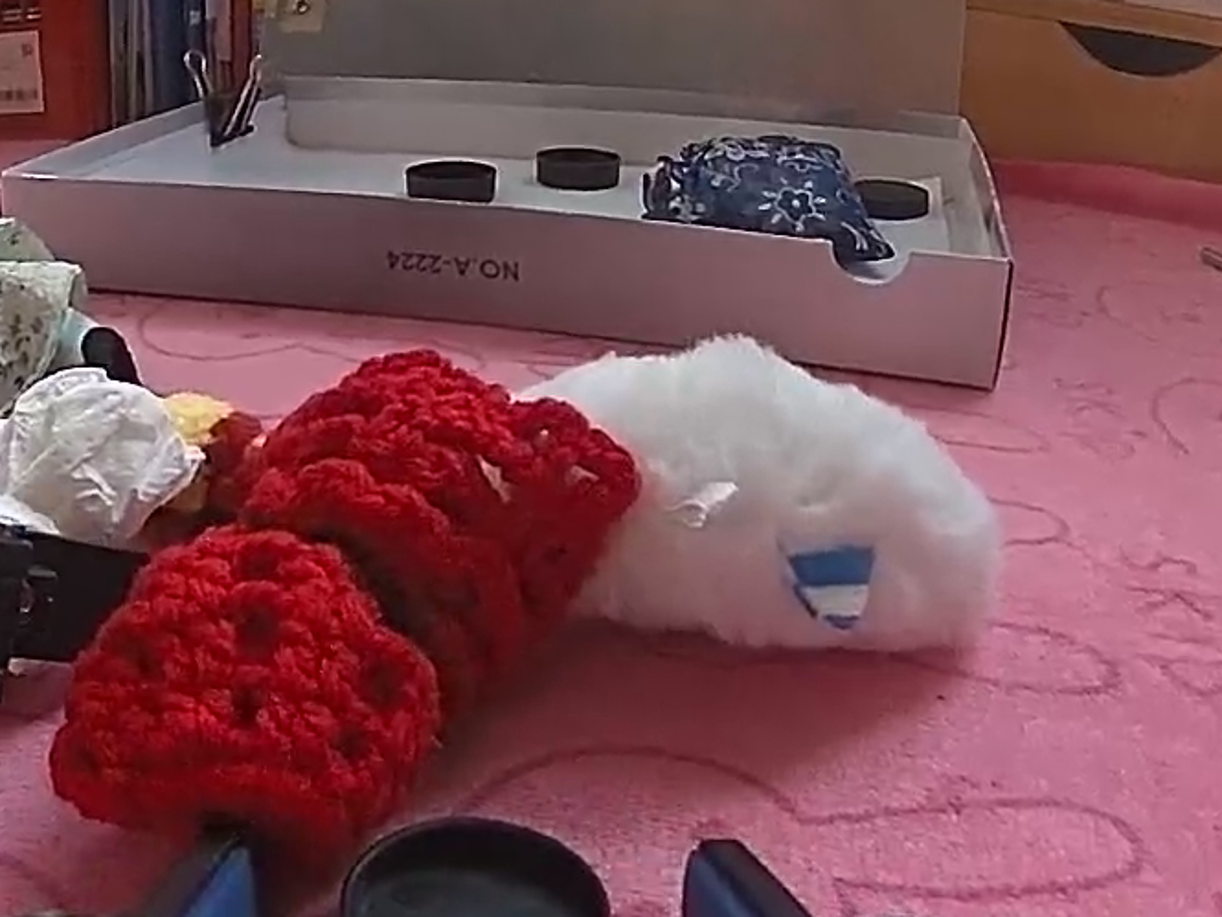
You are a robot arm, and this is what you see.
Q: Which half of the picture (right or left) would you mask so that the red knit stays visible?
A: Right
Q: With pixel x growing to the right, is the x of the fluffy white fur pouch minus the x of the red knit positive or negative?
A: Positive
